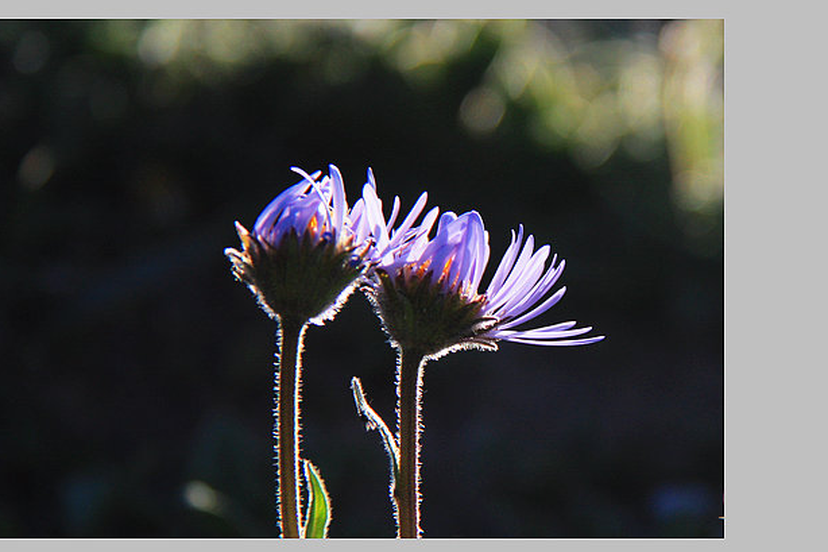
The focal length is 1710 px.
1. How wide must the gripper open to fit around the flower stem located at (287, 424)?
0.3 cm
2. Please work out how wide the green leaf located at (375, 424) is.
0.3 cm
